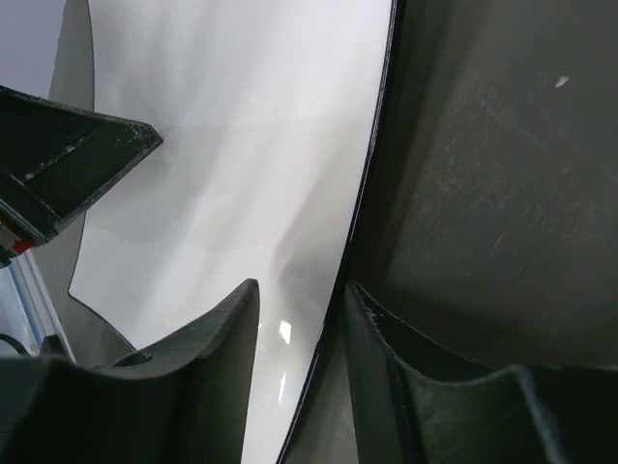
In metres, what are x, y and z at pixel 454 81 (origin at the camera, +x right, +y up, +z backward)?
(0.046, 0.047, -0.119)

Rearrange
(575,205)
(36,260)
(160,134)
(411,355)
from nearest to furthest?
1. (411,355)
2. (575,205)
3. (160,134)
4. (36,260)

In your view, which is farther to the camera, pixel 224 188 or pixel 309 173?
pixel 224 188

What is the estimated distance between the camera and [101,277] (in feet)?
0.834

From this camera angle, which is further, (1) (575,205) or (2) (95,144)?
(2) (95,144)

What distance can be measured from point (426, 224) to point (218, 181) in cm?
10.1

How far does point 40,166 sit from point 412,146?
15.4 cm

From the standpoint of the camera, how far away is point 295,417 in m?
0.166

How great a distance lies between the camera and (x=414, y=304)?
5.21 inches

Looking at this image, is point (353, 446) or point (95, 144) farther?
point (95, 144)

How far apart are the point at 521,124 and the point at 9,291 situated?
1.820ft

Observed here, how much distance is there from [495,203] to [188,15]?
0.160 metres

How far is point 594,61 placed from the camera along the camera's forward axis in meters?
0.097

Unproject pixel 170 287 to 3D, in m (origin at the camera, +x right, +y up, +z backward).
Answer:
(-0.078, -0.031, -0.212)

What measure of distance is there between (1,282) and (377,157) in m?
0.535

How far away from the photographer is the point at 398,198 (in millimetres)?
133

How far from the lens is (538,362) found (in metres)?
0.109

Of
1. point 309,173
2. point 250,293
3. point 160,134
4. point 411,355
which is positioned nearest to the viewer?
point 411,355

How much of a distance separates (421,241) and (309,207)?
4.5 cm

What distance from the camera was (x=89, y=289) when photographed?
0.869ft

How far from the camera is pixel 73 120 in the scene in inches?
6.92

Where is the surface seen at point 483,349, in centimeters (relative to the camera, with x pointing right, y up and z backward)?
(5.5, -3.7, -11.9)

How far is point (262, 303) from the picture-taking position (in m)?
0.170
